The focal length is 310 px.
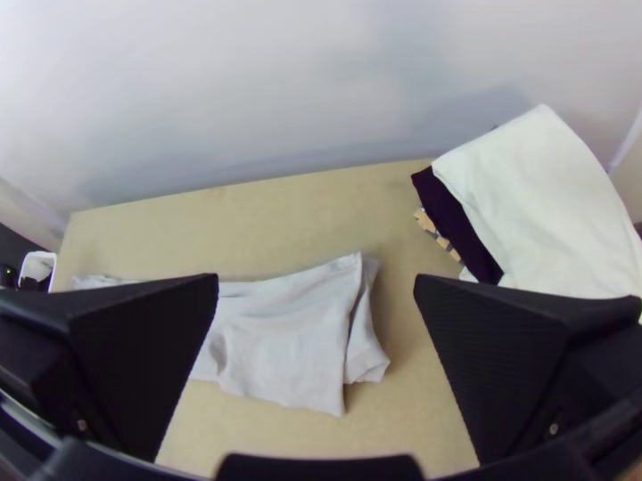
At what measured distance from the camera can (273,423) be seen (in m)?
0.340

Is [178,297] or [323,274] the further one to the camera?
[323,274]

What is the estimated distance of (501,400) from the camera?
5.8 centimetres

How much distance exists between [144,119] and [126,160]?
16.8 cm

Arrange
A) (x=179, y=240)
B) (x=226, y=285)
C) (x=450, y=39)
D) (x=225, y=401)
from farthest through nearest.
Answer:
(x=179, y=240) → (x=226, y=285) → (x=225, y=401) → (x=450, y=39)

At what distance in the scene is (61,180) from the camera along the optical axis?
64.6 centimetres

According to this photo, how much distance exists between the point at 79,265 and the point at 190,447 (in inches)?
20.49

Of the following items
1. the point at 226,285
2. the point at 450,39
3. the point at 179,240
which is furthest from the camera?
the point at 179,240

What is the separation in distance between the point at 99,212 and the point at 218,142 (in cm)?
40.5

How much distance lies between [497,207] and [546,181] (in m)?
0.061

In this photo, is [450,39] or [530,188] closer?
[530,188]

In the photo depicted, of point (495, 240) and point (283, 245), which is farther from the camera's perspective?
point (283, 245)

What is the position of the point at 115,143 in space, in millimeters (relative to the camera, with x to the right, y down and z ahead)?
(-443, -194, 525)

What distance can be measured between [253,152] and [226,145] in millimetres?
53

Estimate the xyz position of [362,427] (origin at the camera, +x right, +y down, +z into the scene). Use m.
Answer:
(0.047, 0.221, 0.310)

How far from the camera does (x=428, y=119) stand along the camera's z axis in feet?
1.478

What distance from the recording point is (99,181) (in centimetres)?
65.1

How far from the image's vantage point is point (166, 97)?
42.2 cm

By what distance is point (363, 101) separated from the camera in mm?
429

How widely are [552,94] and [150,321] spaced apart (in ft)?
1.887

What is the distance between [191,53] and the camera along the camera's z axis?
345mm

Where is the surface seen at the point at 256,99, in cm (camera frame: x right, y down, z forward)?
(-10.1, -21.7, 43.2)

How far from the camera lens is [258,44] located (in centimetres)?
33.9
